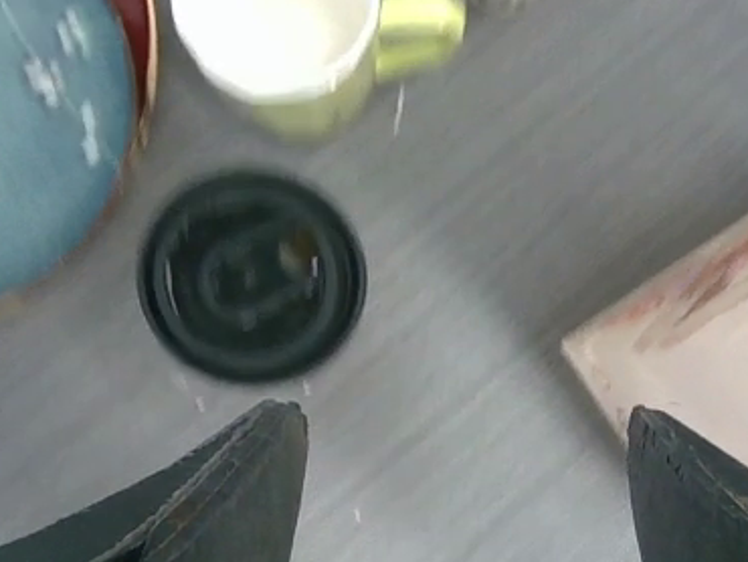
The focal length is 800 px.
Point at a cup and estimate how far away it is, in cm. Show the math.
Pixel: (251, 275)
Opposite edges: (173, 200), (328, 354)
Apparent span = sqrt((328 - 173)^2 + (354 - 200)^2) = 218 px
True span ≈ 8.4 cm
Depth = focal length * true span / apparent span = 800 * 8.4 / 218 = 30.8 cm
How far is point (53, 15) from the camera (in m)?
0.392
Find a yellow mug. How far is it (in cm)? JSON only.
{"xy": [288, 3], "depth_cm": 33.9}
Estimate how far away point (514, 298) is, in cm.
44.0
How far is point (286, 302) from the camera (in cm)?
30.6
